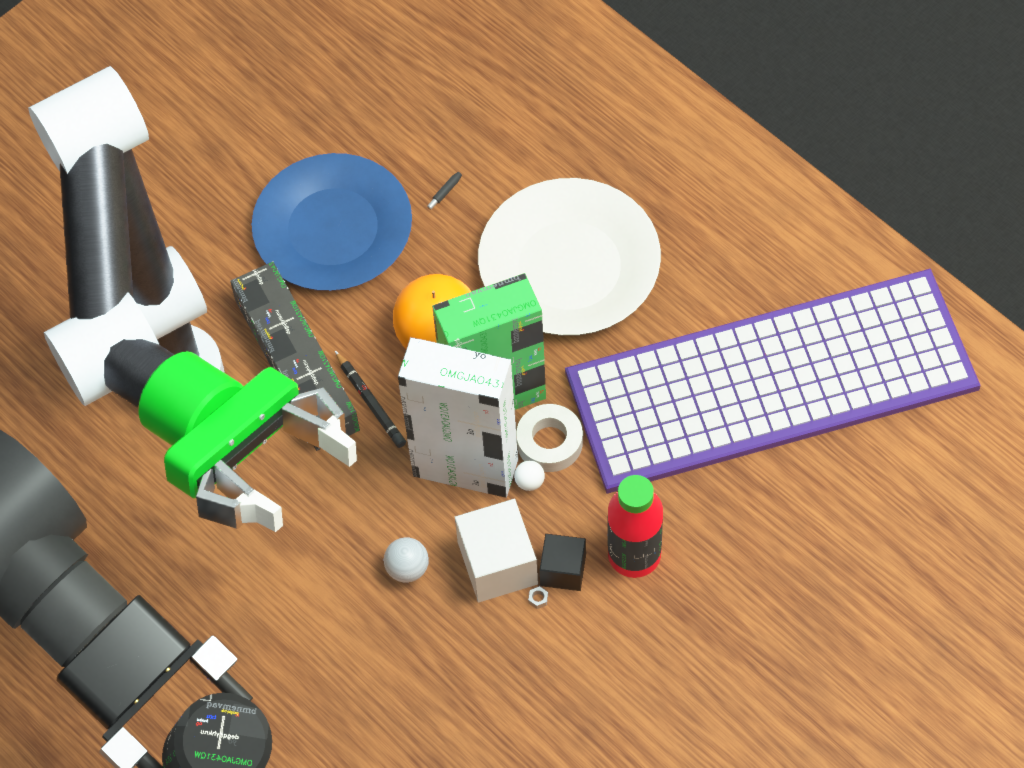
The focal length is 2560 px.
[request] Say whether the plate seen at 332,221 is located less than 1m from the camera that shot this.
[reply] No
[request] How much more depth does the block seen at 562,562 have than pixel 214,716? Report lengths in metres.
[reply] 0.33m
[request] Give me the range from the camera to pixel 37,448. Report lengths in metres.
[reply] 2.36m
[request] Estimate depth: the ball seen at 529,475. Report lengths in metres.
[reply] 2.30m
